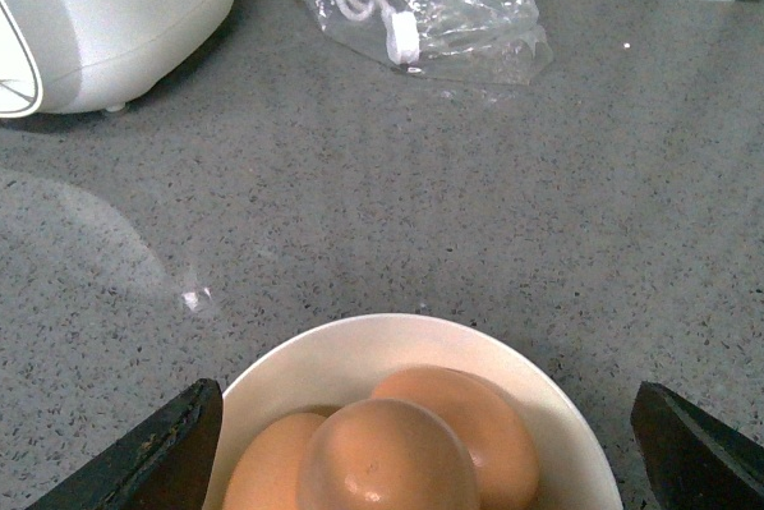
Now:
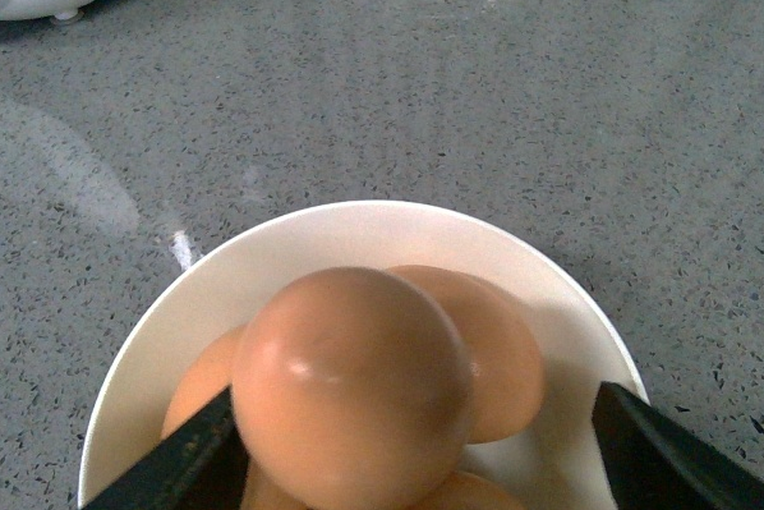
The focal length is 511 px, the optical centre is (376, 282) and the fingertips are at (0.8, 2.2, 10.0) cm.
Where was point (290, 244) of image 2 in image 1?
[324, 351]
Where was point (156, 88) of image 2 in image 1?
[196, 180]
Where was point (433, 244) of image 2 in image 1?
[441, 350]
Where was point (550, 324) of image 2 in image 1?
[541, 421]
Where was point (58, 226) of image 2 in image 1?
[112, 309]
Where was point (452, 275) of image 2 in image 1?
[456, 376]
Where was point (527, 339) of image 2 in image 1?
[522, 435]
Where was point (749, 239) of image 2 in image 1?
[716, 335]
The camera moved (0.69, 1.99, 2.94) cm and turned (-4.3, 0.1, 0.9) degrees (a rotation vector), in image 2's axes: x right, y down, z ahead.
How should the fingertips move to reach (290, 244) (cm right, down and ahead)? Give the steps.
Same point in image 1: (324, 351)
Lens distortion: small
Without the rotation = (324, 351) rotated by (4.3, -0.1, -0.9) degrees = (324, 313)
Parallax in y = 313 − 244 = 69 px
Pixels from centre = 313 − 282 = 31 px
Depth = (focal length × move down − pixels from centre × move ahead) ÷ parallax = (511 × 1.99 − 31 × 2.94) ÷ 69 = (1016.89 − 91.14) ÷ 69 = 925.75 ÷ 69 = 13.4 cm
Right of the camera = (x − centre x) × depth ÷ focal length = (290 − 376) × 13.4 ÷ 511 = -2.3 cm
Down from the camera = (y − centre y) × depth ÷ focal length = (244 − 282) × 13.4 ÷ 511 = -1.0 cm
From the fingertips = (right, down, depth) − fingertips = (-2.3, -1.0, 13.4) − (0.8, 2.2, 10.0) = (-3.1, -3.2, 3.4) cm
If I closed now, would that point be between the fingertips? no
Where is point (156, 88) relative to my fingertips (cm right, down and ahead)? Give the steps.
Same point in image 1: (196, 180)
Lens distortion: small
Without the rotation = (196, 180) rotated by (4.3, -0.1, -0.9) degrees = (190, 142)
Parallax in y = 142 − 88 = 54 px
Pixels from centre = 142 − 282 = -140 px
Depth = (focal length × move down − pixels from centre × move ahead) ÷ parallax = (511 × 1.99 − (-140) × 2.94) ÷ 54 = (1016.89 − (-411.6)) ÷ 54 = 1428.49 ÷ 54 = 26.5 cm
Right of the camera ≈ -11.5 cm
Down from the camera ≈ -10.2 cm
From the fingertips = (right, down, depth) − fingertips = (-11.5, -10.2, 26.5) − (0.8, 2.2, 10.0) = (-12.3, -12.4, 16.5) cm
If I closed now, would that point be between the fingertips? no
